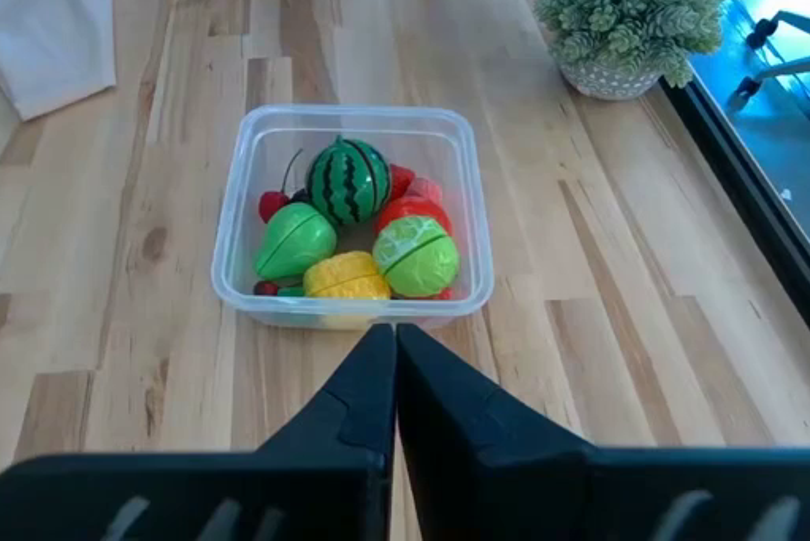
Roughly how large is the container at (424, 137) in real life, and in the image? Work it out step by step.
Actual span ≈ 17.4 cm
Edge pixels: (221, 217), (485, 217)
Apparent span = 485 − 221 = 264 px
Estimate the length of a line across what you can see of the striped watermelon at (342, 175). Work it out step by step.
Actual span ≈ 6.1 cm
Edge pixels: (320, 153), (378, 210)
Apparent span = √((378 − 320)² + (210 − 153)²) = 81 px
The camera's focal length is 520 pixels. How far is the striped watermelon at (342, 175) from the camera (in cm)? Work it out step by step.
Depth = focal length × actual span ÷ apparent span = 520 × 6.1 ÷ 81 = 39.2 cm
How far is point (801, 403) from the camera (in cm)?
33.2
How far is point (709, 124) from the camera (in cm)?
45.4
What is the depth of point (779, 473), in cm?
3.5
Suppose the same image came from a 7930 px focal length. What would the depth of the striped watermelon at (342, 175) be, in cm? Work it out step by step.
Depth = focal length × actual span ÷ apparent span = 7930 × 6.1 ÷ 81 = 597.2 cm
